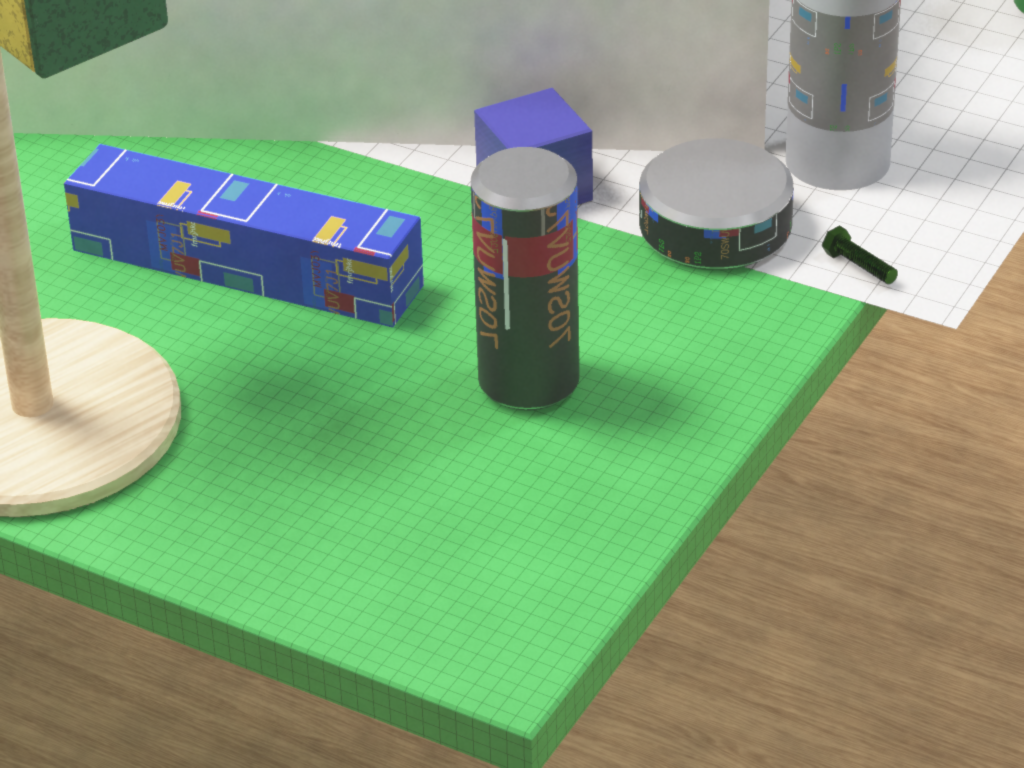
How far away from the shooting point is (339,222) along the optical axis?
1637mm

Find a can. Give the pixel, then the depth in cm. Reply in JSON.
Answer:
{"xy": [716, 204], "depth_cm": 166.2}

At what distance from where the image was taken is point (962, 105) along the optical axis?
5.888ft

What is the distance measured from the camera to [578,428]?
157.1 cm

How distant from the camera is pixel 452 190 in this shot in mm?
1740

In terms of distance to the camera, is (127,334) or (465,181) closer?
(127,334)

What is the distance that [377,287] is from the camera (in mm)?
1627

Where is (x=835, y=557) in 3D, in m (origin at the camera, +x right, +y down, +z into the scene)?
(0.303, 0.163, 2.866)

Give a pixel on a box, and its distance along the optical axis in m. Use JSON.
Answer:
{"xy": [246, 234], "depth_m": 1.642}

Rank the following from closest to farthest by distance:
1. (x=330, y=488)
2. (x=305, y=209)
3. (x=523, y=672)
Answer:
(x=523, y=672)
(x=330, y=488)
(x=305, y=209)

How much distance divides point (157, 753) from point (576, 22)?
1158 millimetres

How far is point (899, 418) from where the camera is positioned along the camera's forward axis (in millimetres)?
3024

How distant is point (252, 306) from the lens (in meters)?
1.659

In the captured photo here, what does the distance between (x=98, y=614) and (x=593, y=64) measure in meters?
1.241

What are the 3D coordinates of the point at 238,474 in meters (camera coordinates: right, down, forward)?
(-0.139, 0.046, 1.548)

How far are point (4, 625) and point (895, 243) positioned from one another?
4.439 feet

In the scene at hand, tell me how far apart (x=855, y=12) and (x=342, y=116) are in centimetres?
30.9

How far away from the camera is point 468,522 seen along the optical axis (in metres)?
1.515

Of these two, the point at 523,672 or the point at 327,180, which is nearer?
the point at 523,672
